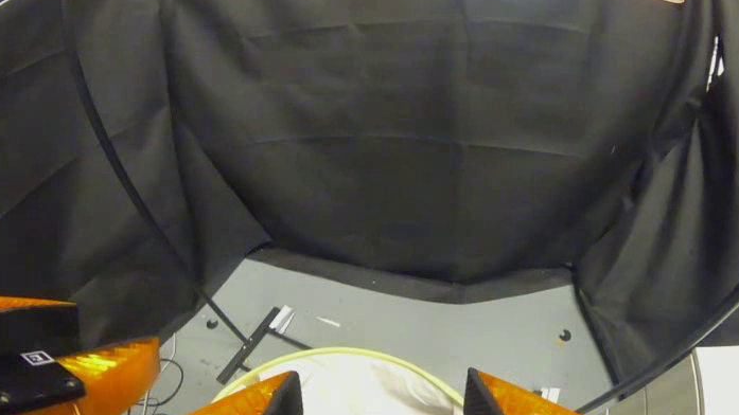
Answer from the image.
### Estimate how far from the lens pixel 619,304 is. Give it in millimeters. A rough figure will do.
794

### please estimate depth for pixel 651,245
Give it in millimeters. A rough figure will do.
721

### Is pixel 603,263 or pixel 198,262 the nearer one?
pixel 603,263

### Next: pixel 155,186 or pixel 258,186, which is closer to the camera?
pixel 155,186

### Work out how far pixel 258,186 is from pixel 155,186. Give it in millimeters. A rough figure will do.
335

### What's the distance to pixel 118,300 from the camera position (millimeters)? A rough figure will do.
819

